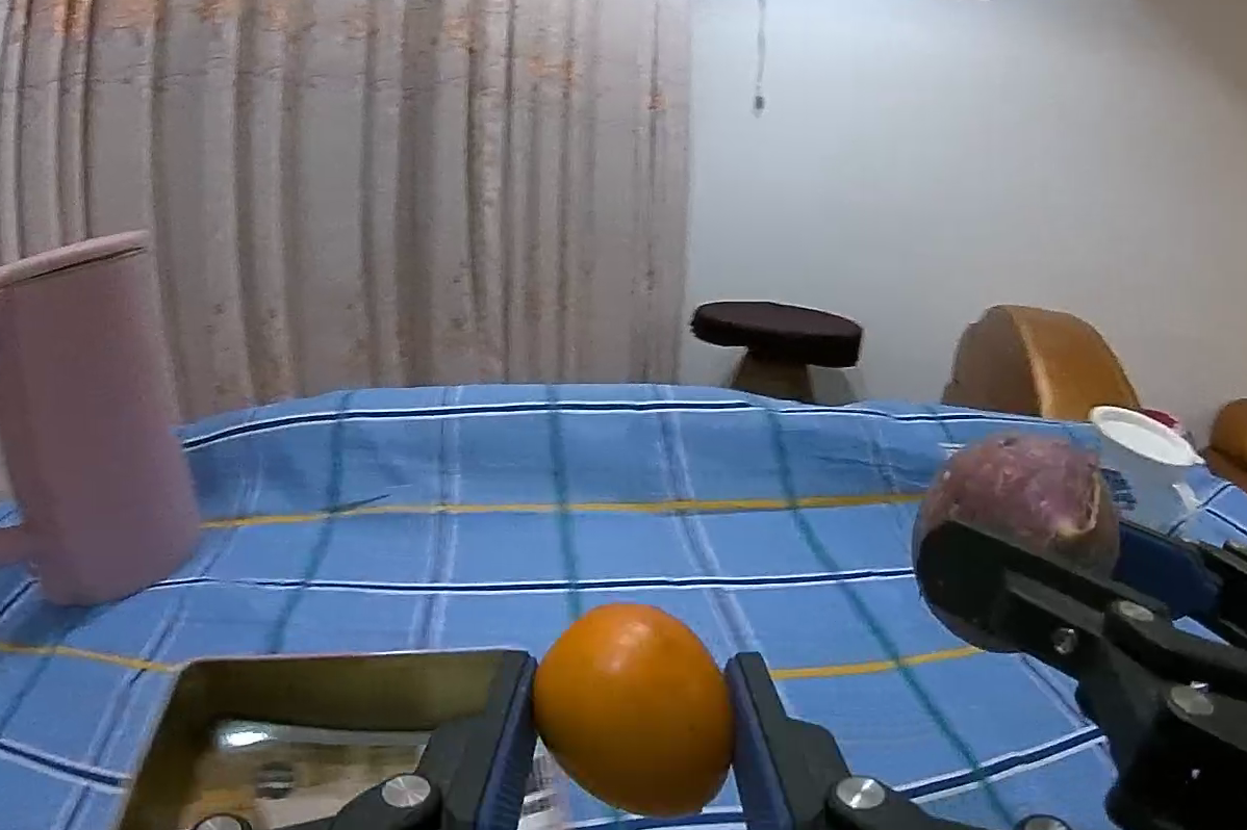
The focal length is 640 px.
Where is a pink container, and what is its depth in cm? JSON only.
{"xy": [107, 340], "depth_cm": 26.6}
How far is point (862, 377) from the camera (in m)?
2.518
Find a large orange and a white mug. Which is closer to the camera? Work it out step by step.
Large orange: at (633, 710), depth: about 10.2 cm
White mug: at (1148, 462), depth: about 34.9 cm
Comparison: 10.2 < 34.9
Answer: large orange
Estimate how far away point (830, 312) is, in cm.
247.9
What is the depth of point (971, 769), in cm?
23.2
